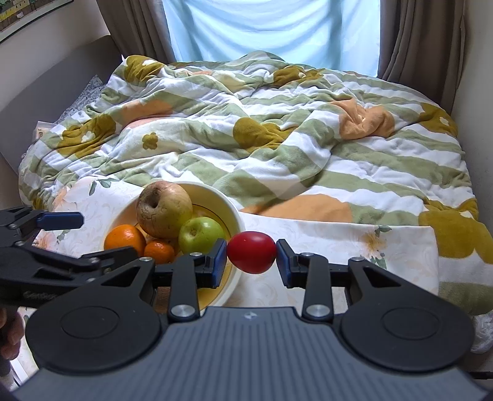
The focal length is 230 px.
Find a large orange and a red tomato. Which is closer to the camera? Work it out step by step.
Large orange: at (125, 234), depth: about 24.2 cm
Red tomato: at (252, 251), depth: about 12.7 cm
Depths: 12.7 < 24.2
Answer: red tomato
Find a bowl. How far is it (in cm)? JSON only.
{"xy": [209, 202], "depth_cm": 29.5}
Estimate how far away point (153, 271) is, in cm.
8.4
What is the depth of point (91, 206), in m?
0.351
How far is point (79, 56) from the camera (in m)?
0.989
